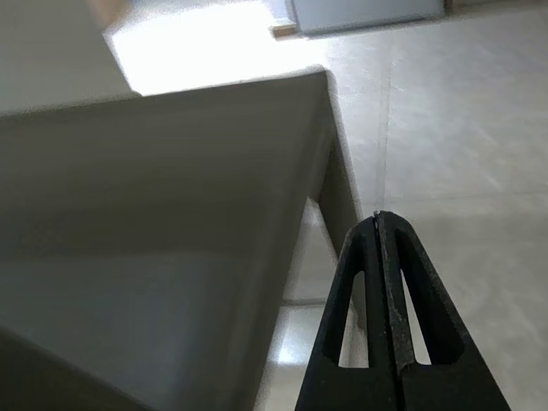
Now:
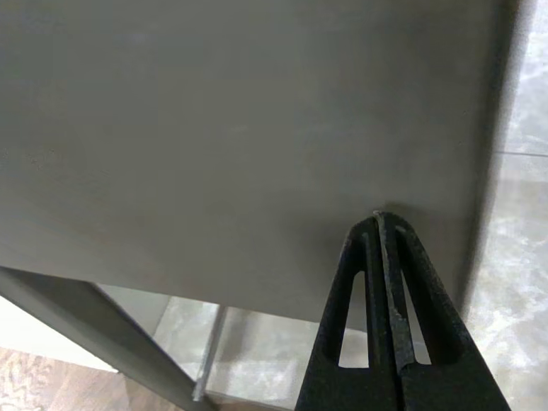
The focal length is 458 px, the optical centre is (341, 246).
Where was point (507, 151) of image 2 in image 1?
[423, 199]
